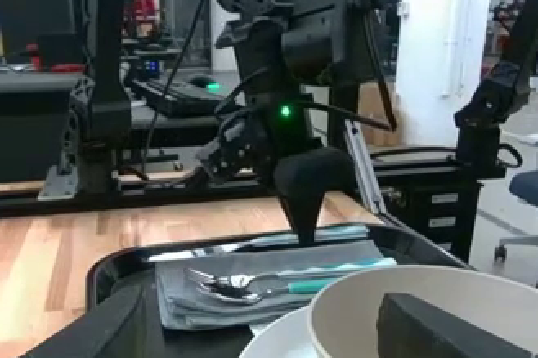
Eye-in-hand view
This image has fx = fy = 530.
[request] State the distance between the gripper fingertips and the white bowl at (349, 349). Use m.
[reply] 0.288 meters
